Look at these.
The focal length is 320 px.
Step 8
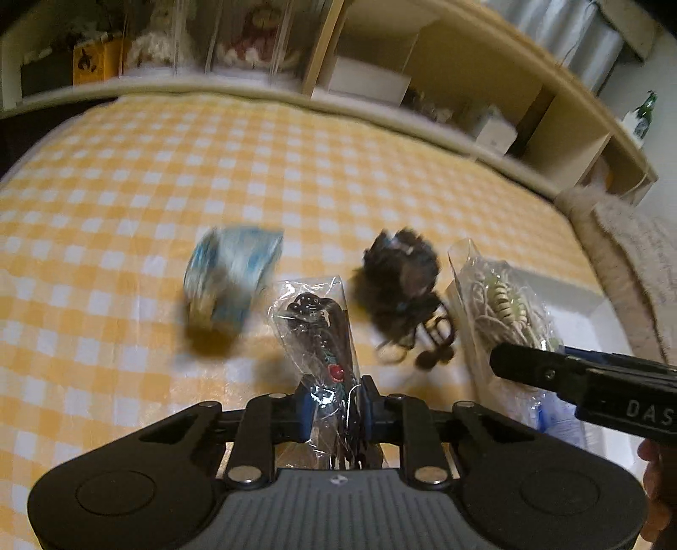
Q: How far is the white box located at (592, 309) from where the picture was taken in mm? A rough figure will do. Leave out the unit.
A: 394
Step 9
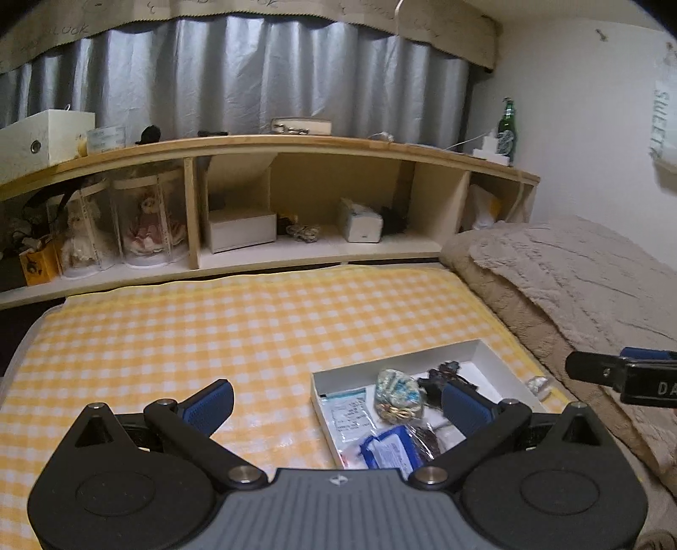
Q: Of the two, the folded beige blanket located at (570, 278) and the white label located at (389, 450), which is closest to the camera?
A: white label
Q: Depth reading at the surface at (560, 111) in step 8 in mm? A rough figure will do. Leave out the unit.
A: 608
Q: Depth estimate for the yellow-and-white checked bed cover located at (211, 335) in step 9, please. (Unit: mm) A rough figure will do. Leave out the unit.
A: 528
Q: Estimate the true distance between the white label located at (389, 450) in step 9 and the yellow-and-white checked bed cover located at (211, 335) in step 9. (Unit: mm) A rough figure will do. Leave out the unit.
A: 363
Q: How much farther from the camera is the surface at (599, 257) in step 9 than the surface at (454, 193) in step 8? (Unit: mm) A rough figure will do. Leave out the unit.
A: 70
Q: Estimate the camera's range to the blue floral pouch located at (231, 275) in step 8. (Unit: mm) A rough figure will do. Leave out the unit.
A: 189
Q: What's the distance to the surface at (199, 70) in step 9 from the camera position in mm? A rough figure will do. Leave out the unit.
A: 629
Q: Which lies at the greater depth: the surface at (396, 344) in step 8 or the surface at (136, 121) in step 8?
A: surface at (136, 121) in step 8
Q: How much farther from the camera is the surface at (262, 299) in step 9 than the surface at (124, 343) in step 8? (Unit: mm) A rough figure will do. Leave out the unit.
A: 437
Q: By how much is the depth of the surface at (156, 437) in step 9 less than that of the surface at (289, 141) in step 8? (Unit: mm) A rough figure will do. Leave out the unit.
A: 303
